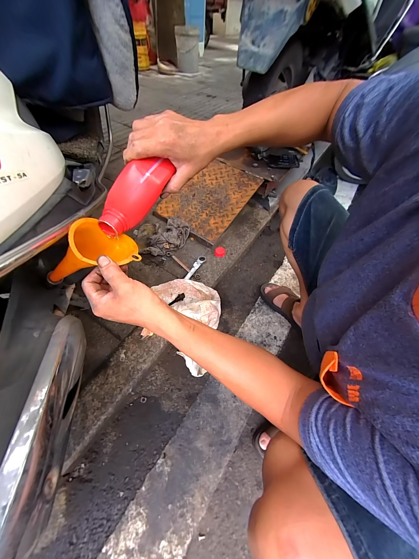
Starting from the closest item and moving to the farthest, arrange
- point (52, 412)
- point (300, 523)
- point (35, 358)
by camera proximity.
point (300, 523) < point (52, 412) < point (35, 358)

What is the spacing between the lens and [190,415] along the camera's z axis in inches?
22.61

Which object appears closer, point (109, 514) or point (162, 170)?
point (162, 170)

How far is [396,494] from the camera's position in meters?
0.150

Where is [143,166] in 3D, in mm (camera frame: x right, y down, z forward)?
(-98, -168, 297)

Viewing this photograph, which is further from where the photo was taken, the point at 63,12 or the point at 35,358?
the point at 63,12

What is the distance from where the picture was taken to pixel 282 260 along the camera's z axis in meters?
0.927

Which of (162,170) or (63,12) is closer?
(162,170)

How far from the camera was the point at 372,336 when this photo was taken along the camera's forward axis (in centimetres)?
21.0

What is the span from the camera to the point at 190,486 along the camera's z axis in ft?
1.601

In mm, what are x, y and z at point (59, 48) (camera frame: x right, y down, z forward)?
(-392, -602, 521)

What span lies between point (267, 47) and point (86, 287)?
95.5cm

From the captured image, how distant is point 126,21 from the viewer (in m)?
0.507

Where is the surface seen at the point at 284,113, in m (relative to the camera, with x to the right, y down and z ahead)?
(0.121, -0.268, 0.324)

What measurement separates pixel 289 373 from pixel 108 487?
54.7 cm

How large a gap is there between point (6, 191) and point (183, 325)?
0.841 ft

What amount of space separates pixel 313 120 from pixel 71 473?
0.923 meters

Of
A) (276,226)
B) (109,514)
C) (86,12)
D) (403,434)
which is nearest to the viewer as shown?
(403,434)

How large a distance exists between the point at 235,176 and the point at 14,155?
0.905 m

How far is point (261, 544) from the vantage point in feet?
0.639

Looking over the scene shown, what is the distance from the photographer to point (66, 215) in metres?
0.319

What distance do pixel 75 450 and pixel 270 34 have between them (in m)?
1.333

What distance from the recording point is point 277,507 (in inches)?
8.22
